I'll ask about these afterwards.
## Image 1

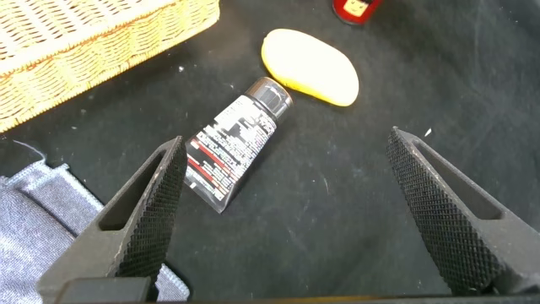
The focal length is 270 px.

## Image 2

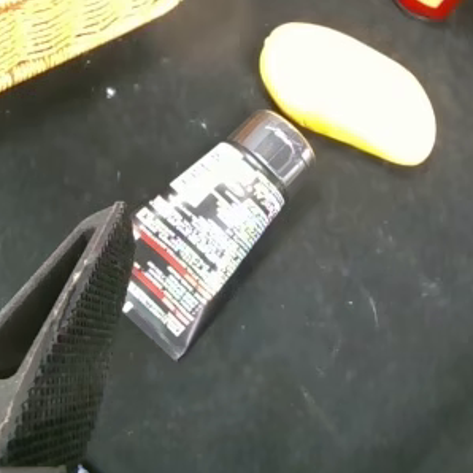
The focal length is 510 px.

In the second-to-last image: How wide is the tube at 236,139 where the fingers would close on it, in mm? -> Around 53 mm, I'd say.
